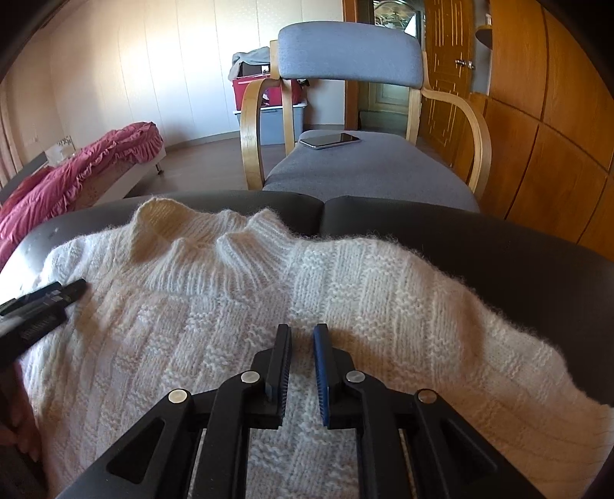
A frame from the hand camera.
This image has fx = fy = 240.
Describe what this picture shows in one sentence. A cream ribbed knit sweater lies on a dark padded surface in front of a black gripper, with a grey chair holding a phone, a pink-covered bed and wooden panels in the background.
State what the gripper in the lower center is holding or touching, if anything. Its jaws are slightly open over the cream knit garment, and they don't appear to be holding anything.
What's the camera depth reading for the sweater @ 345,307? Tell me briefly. 0.130 m.
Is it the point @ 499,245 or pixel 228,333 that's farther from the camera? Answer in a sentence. The point @ 499,245 is the more distant one.
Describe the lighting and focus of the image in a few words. Soft indoor light, mostly sharp, blurry at left edge.
